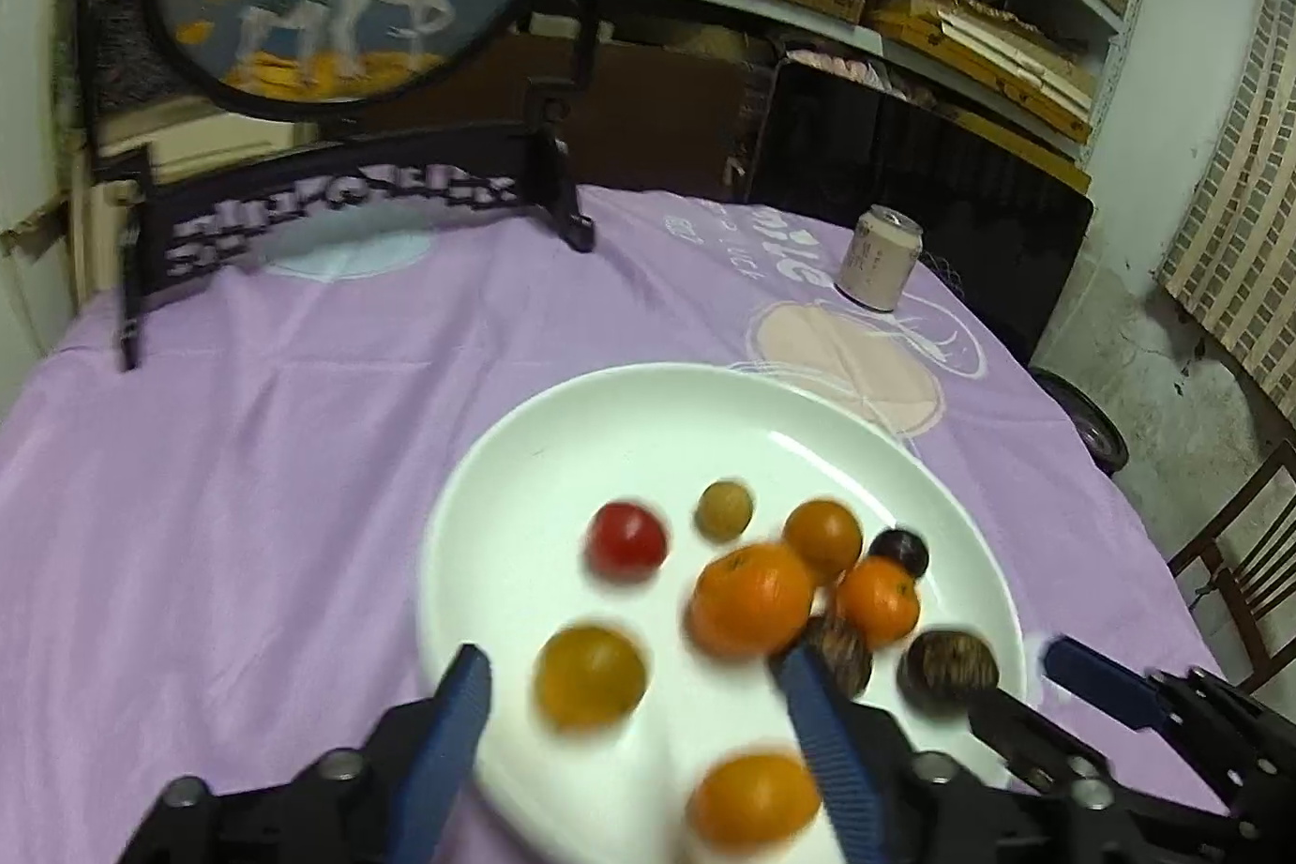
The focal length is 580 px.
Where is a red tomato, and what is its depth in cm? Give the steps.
Position in the image: (626, 539)
Opposite edges: (585, 542), (668, 542)
Apparent span = 668 − 585 = 83 px
True span ≈ 3.2 cm
Distance from the camera = focal length × true span ÷ apparent span = 580 × 3.2 ÷ 83 = 22.4 cm
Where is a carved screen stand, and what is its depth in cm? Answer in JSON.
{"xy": [336, 189], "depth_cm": 35.4}
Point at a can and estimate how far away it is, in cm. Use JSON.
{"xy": [880, 258], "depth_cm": 45.0}
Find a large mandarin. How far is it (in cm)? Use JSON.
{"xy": [751, 595], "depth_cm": 19.7}
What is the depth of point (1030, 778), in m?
0.121
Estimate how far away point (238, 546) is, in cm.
20.5
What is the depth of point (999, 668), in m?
0.212
